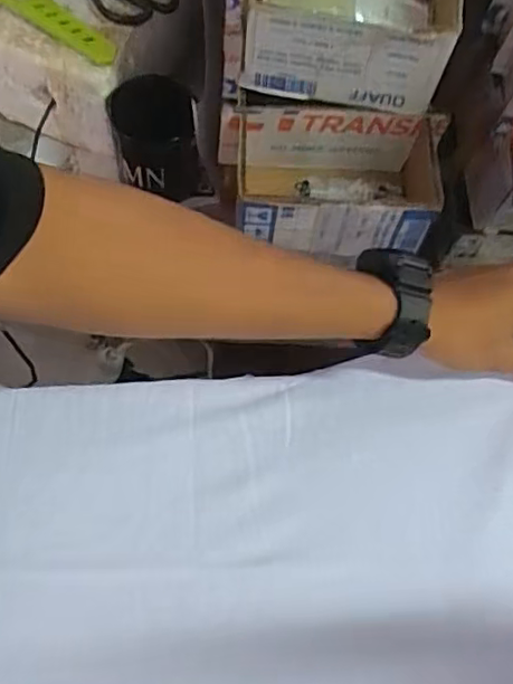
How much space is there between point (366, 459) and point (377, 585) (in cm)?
7.4

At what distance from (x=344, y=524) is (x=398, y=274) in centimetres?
15.7

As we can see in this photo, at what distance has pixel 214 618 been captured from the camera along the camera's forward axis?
0.389 meters

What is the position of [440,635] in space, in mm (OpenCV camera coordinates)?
(105, 166, 381)

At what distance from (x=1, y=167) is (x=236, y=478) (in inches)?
9.42

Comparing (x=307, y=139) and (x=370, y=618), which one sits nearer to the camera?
(x=370, y=618)

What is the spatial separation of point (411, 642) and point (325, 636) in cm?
4.9

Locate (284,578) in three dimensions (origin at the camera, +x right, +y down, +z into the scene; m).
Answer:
(0.017, 0.140, 0.397)

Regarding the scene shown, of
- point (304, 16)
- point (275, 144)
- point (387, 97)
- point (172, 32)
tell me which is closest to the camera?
point (304, 16)

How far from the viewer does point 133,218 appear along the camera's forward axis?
0.303m

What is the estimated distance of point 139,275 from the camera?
1.020 ft

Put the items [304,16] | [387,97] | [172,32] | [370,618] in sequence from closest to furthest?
[370,618]
[304,16]
[387,97]
[172,32]

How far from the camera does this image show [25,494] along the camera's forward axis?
408 mm

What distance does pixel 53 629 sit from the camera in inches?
14.96

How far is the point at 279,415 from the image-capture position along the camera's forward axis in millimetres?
433

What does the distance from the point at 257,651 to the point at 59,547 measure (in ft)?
0.430

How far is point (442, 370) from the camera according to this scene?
0.439m

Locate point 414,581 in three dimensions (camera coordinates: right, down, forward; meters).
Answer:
(0.093, 0.141, 0.393)

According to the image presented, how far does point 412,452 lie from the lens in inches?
16.56

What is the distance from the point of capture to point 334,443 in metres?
0.425

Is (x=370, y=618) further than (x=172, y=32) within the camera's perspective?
No

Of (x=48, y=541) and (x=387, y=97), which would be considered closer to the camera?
(x=48, y=541)
